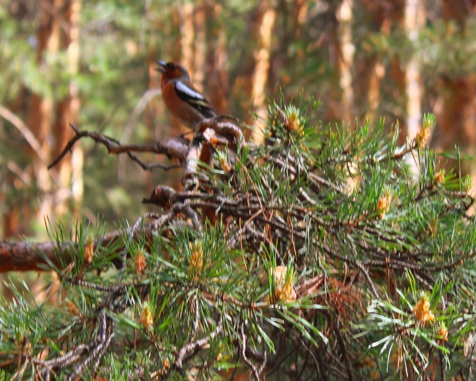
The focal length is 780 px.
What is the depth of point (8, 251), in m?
1.390
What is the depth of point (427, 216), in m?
1.182
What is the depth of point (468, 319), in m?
1.112
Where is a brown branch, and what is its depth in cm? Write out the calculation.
Pixel: (115, 148)
Edge pixels: (68, 143), (180, 157)
Size in pixels = √((180 - 68)² + (157 - 143)²) = 113 px
Actual size ≈ 20.1 cm
Depth = focal length · actual size / size in pixels = 780 · 20.1 / 113 = 138.7 cm
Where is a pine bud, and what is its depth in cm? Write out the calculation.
Pixel: (195, 259)
Edge pixels: (194, 278), (196, 241)
Size in pixels = √((196 - 194)² + (278 - 241)²) = 37 px
Actual size ≈ 5.1 cm
Depth = focal length · actual size / size in pixels = 780 · 5.1 / 37 = 107.5 cm
